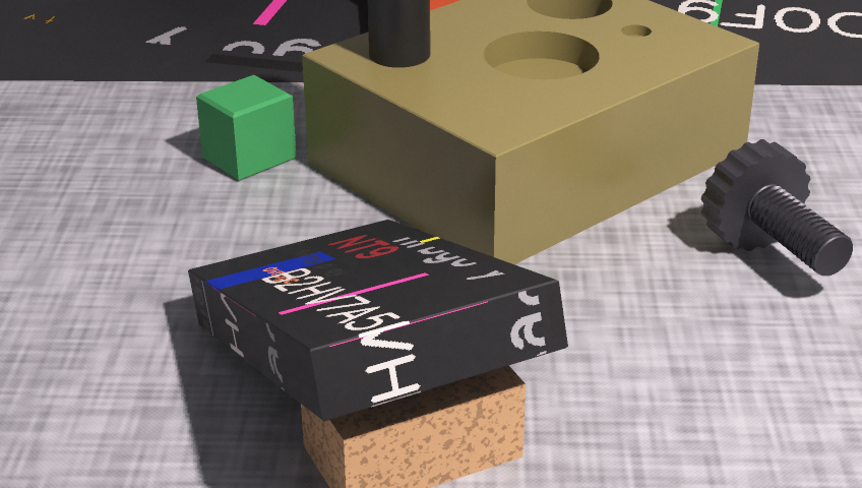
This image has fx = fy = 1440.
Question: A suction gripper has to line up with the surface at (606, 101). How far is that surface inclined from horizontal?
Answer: about 1°

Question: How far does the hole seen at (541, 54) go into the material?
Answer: about 12mm

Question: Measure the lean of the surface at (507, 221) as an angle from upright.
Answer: about 0°

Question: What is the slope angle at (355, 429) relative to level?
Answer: about 0°

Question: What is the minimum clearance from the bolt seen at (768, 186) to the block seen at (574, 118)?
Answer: about 34mm

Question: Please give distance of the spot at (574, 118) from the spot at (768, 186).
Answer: about 71mm

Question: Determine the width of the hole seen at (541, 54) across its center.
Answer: about 44mm

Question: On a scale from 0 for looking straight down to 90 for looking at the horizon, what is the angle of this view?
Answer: about 58°

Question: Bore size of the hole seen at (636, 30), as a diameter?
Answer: about 12mm

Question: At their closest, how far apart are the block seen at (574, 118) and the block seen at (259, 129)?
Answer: about 5mm

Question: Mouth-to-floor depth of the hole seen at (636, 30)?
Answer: about 4mm

